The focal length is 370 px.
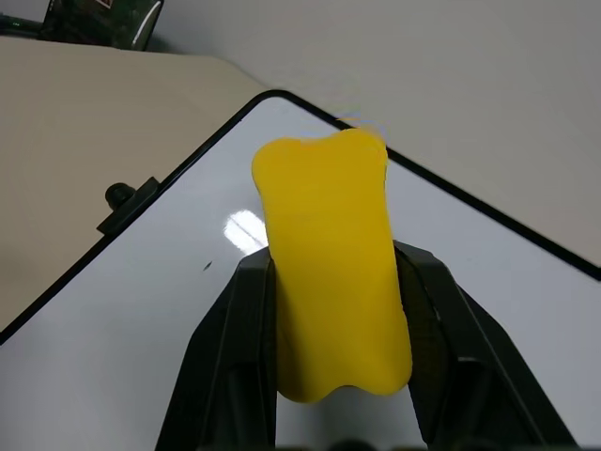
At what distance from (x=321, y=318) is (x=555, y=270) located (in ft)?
0.297

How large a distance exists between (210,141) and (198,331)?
122 millimetres

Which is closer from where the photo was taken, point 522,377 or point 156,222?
point 522,377

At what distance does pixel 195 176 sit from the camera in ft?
0.539

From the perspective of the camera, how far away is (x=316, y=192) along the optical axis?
0.311 feet

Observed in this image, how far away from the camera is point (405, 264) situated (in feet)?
0.280

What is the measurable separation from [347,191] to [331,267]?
0.021 meters

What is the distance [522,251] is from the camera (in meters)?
0.127

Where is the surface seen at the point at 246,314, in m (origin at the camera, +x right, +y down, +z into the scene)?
(-0.009, 0.016, 0.068)

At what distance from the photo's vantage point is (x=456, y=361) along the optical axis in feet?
0.199

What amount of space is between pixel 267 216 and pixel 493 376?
0.058 meters

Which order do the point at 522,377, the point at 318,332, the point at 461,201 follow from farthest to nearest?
the point at 461,201, the point at 318,332, the point at 522,377

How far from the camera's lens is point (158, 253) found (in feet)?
0.492

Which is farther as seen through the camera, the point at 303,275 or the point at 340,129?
the point at 340,129

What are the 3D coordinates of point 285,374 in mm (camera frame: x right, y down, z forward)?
(-3, 33, 83)

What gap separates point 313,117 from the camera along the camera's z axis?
0.168 meters

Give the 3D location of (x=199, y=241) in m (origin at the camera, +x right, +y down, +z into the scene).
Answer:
(-0.039, 0.006, 0.150)

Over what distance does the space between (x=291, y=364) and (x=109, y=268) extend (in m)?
0.101

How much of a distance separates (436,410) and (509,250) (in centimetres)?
8.0

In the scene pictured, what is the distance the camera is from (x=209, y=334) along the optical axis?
2.60 inches

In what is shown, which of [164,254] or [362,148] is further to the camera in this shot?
[164,254]

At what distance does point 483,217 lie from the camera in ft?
0.438

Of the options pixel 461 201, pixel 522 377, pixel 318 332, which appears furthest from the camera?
pixel 461 201
